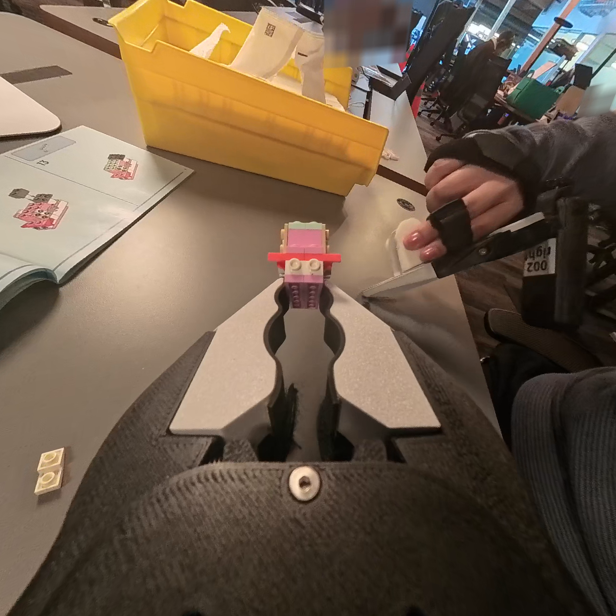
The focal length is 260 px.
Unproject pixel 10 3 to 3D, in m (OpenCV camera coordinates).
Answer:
(-2.204, -2.257, 1.916)

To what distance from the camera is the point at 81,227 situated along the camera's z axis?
0.203 m

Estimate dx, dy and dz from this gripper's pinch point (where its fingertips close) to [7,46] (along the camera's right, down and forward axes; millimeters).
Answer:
(-394, -328, 187)

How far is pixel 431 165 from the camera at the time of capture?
237mm

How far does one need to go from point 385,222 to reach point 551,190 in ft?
0.623

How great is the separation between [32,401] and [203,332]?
0.298 feet

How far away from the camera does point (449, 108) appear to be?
3990 mm

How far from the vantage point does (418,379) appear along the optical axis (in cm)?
7.7

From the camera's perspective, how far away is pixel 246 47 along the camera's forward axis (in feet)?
1.012

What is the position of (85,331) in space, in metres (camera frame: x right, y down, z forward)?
(-0.139, 0.015, 0.162)

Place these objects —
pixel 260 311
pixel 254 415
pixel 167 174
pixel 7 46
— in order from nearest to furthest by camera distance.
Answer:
pixel 254 415, pixel 260 311, pixel 167 174, pixel 7 46

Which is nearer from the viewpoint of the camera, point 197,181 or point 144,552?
point 144,552

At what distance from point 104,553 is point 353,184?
0.403 m

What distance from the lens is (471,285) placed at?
169.1cm

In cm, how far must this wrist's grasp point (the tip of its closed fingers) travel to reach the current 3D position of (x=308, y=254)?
4.2

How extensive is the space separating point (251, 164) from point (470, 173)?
0.249 metres

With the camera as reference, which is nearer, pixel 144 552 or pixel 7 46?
pixel 144 552

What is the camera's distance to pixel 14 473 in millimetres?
117

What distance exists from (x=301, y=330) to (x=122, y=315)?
128mm

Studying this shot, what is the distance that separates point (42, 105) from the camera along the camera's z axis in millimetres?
286

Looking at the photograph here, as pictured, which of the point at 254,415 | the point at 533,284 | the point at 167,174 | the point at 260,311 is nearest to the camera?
the point at 254,415

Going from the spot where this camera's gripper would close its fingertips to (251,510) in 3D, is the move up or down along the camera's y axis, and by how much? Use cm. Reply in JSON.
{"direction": "down", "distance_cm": 5.2}

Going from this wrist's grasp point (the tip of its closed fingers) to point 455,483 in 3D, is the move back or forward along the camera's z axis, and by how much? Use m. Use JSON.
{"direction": "back", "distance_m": 0.098}

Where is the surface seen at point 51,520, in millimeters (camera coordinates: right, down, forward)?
(-111, 92, 112)

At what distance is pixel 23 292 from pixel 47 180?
0.408 feet

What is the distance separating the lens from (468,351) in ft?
0.881
